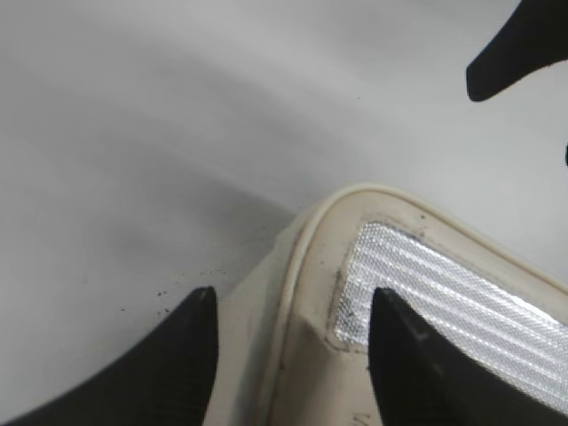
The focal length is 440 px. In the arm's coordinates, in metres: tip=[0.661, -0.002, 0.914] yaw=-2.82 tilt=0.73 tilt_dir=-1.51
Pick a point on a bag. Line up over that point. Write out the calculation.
Bag: pixel (311, 257)
Where the gripper would land: (281, 329)
Gap right in the picture ~ 0.011 m
Gap up in the picture ~ 0.024 m
Picture right, in the arm's axes = (cos(yaw), sin(yaw)) = (cos(-2.82), sin(-2.82)) = (-0.949, -0.316)
Picture up, in the arm's axes = (-sin(yaw), cos(yaw)) = (0.316, -0.949)
Move = gap right * picture right + gap up * picture up = 0.011 * (-0.949, -0.316) + 0.024 * (0.316, -0.949) = (-0.003, -0.026) m
Target = tip + move = (0.661, -0.002) + (-0.003, -0.026) = (0.658, -0.028) m
Distance to move = sqrt((-0.003)**2 + (-0.026)**2) = 0.026 m
Lined up already (within 0.02 m)? 0.026 >= 0.02, so no
